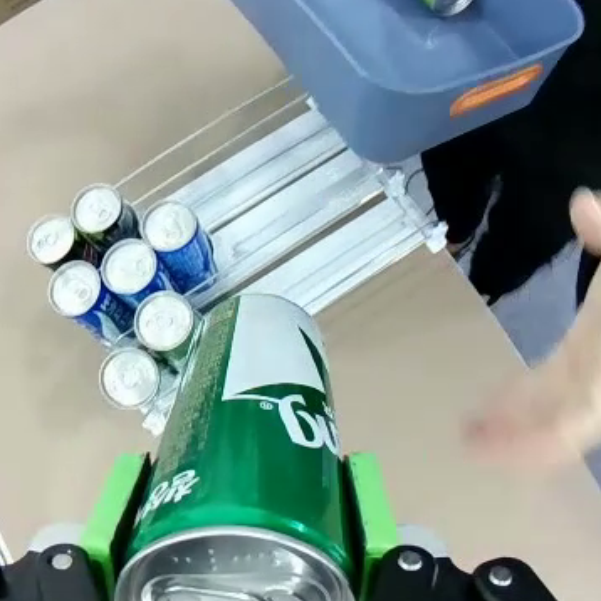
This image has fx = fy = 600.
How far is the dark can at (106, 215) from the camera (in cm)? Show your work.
Physical size ~ 5.2 cm
Edge pixels: (84, 234), (125, 200)
Size in the image = sqrt((125 - 84)**2 + (234 - 200)**2) = 53 px
Distance = focal length * physical size / size in the image = 600 * 5.2 / 53 = 58.9 cm
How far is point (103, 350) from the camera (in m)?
0.666
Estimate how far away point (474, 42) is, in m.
0.443
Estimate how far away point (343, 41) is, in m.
0.460
